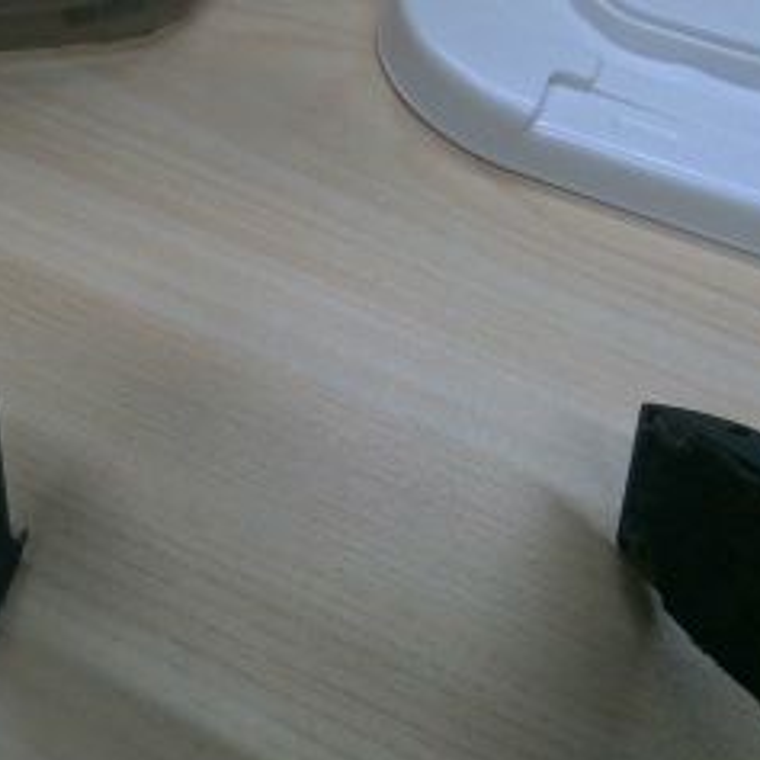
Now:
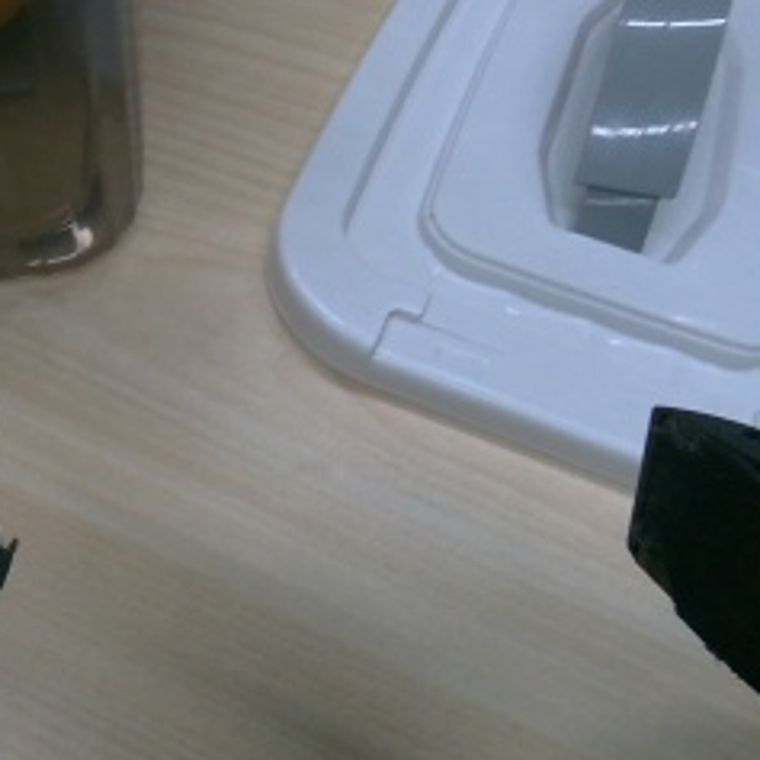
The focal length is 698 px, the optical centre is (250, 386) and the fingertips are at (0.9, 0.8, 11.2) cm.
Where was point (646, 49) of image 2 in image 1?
out of view
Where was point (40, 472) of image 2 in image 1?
[100, 262]
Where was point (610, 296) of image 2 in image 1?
out of view
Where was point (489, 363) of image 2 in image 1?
[681, 138]
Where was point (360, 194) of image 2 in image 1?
out of view
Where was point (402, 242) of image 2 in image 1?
[557, 3]
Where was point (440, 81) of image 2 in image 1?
out of view
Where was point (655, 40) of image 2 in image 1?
out of view
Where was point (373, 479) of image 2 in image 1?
[536, 277]
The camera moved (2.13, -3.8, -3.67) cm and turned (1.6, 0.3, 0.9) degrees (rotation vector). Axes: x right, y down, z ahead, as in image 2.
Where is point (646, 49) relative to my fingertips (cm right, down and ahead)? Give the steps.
Same point in image 1: out of view, so can't triangulate
Depth by eye: about 17.1 cm
Right of the camera: about 9.8 cm
Down from the camera: about -8.4 cm
Offset = (right, down, depth) - fingertips = (9.8, -8.4, 17.1) - (0.9, 0.8, 11.2) = (8.9, -9.2, 5.9) cm
Between the fingers? no
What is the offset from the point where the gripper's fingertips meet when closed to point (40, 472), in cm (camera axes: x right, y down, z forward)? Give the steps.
Same point in image 1: (100, 262)
Lens distortion: small
Corrected for the turn = (100, 262) rotated by (-1.6, -0.3, -0.9) degrees = (95, 284)
Parallax in y = 284 - 472 = -188 px
Pixels from centre = 284 - 386 = -102 px
Depth = (focal length * move down - pixels from centre * move ahead) / parallax = (698 * (-3.8) - (-102) * (-3.67)) / (-188) = (-2652.4 - 374.34) / (-188) = -3026.74 / (-188) = 16.1 cm
Right of the camera = (x - centre x) * depth / focal length = (40 - 250) * 16.1 / 698 = -4.8 cm
Down from the camera = (y - centre y) * depth / focal length = (472 - 386) * 16.1 / 698 = 2.0 cm
Offset = (right, down, depth) - fingertips = (-4.8, 2.0, 16.1) - (0.9, 0.8, 11.2) = (-5.7, 1.2, 4.9) cm
Between the fingers? no
